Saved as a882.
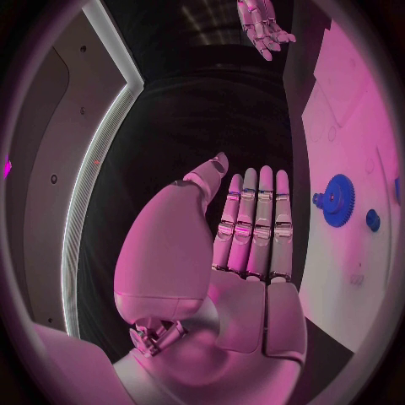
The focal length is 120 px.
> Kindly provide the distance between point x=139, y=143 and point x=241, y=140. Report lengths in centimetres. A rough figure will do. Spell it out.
eighty-two centimetres
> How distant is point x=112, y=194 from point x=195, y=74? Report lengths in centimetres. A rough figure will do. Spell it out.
one hundred twenty-seven centimetres
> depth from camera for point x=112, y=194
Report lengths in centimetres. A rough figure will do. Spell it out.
eighty-two centimetres
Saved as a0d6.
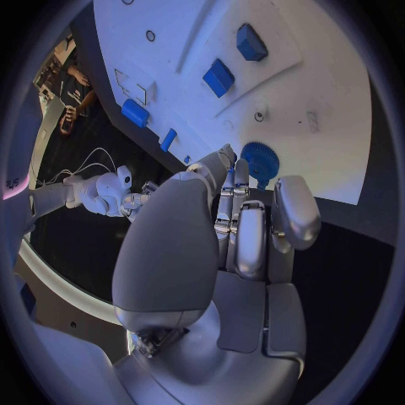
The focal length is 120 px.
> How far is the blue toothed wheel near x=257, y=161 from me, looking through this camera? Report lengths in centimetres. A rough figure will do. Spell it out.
fourteen centimetres
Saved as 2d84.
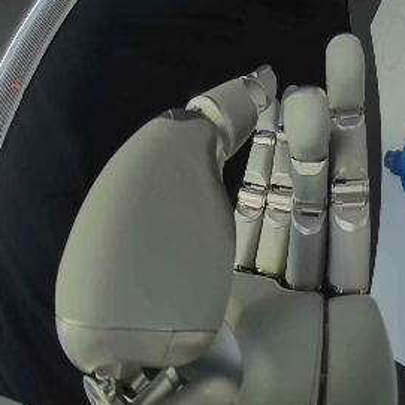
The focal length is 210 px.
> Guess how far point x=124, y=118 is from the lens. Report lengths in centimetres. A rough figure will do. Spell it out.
seventy-three centimetres
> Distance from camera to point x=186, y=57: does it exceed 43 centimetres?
yes
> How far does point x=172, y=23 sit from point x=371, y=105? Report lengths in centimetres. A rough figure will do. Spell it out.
eighty-four centimetres
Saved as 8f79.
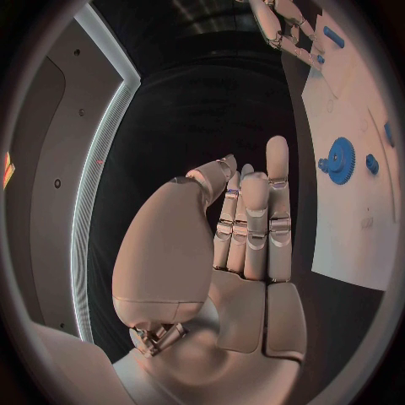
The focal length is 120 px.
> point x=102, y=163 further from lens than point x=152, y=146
yes
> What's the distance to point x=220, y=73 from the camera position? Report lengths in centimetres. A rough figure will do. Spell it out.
seventy-six centimetres
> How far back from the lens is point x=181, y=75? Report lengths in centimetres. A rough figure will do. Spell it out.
eighty-seven centimetres
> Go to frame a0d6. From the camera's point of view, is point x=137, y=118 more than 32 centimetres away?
no
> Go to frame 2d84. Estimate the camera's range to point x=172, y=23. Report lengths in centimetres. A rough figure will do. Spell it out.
seventy-five centimetres
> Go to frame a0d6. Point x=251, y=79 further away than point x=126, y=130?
no
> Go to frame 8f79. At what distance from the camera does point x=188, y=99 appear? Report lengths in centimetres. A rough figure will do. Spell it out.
seventy-nine centimetres
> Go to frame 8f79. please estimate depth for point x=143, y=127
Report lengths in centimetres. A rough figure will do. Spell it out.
eighty-seven centimetres
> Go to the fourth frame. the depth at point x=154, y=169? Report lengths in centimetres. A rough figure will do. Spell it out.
seventy-six centimetres
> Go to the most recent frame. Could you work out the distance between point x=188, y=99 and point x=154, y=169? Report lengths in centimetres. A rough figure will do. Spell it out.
fifty-four centimetres
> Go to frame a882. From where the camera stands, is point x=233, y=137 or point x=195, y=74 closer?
point x=233, y=137
